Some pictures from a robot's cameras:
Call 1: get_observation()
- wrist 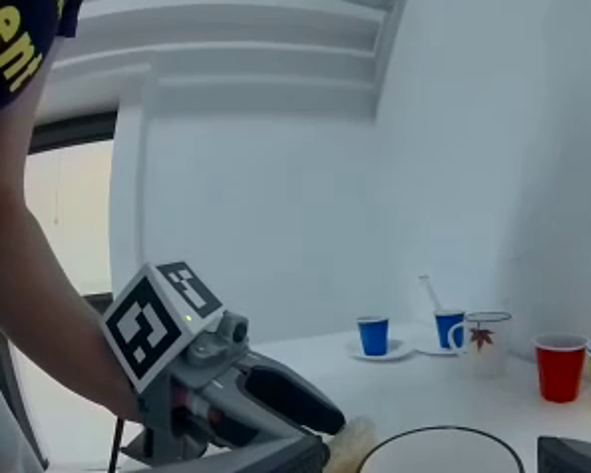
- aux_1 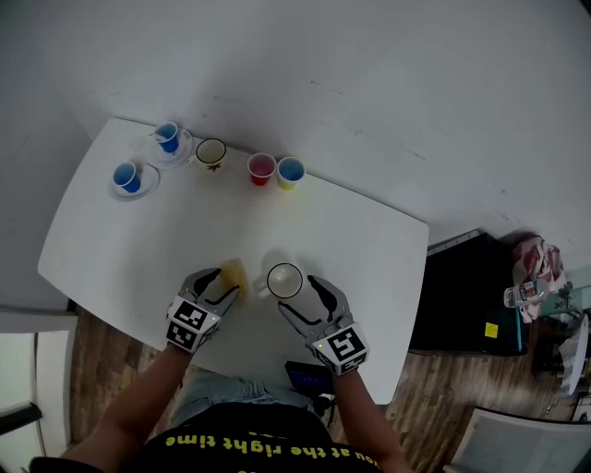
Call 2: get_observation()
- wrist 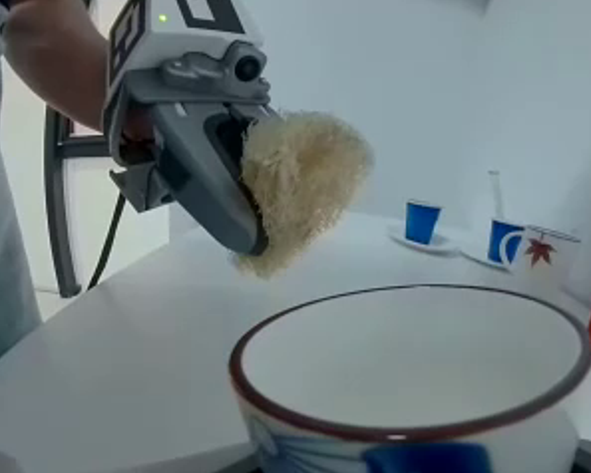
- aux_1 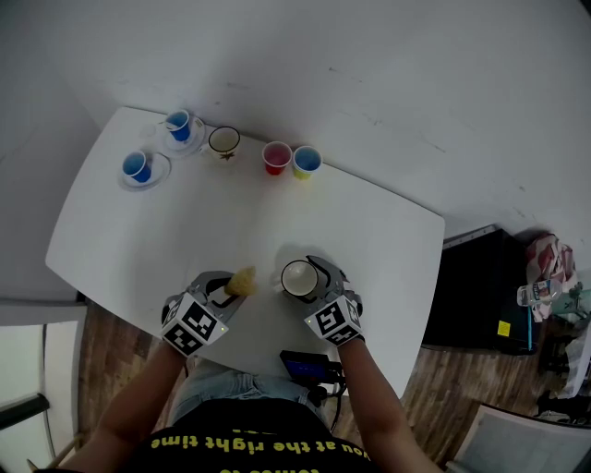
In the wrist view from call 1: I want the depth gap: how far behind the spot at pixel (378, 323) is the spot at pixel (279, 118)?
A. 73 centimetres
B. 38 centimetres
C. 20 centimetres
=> A
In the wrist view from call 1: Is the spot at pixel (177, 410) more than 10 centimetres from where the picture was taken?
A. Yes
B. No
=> A
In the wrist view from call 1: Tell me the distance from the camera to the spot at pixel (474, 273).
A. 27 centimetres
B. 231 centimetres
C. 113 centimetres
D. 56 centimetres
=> D
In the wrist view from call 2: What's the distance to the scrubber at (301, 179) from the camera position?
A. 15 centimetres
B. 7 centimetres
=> A
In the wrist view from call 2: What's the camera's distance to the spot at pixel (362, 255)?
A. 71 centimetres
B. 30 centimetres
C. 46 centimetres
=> C
